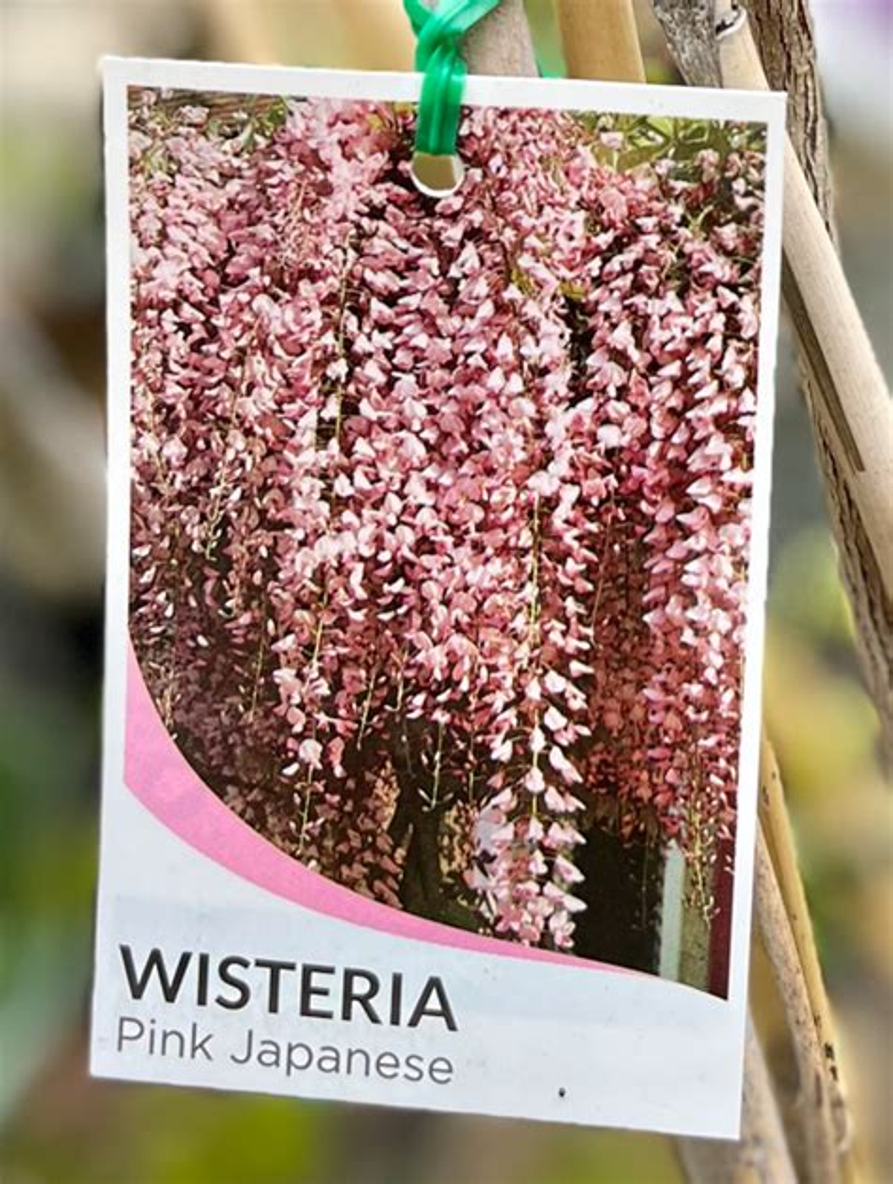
**Question:** What would a ruler say the plant label tag is, lengthwise? Tell me briefly.
**Answer:** I make the plant label tag about 119 millimetres.

**Question:** What's the distance from my viewpoint to the plant label tag? Tell me briefly.
**Answer:** Its depth is about 230 millimetres.

**Question:** Jaw opening for the plant label tag? Tell me briefly.
**Answer:** Approximately 76 millimetres.

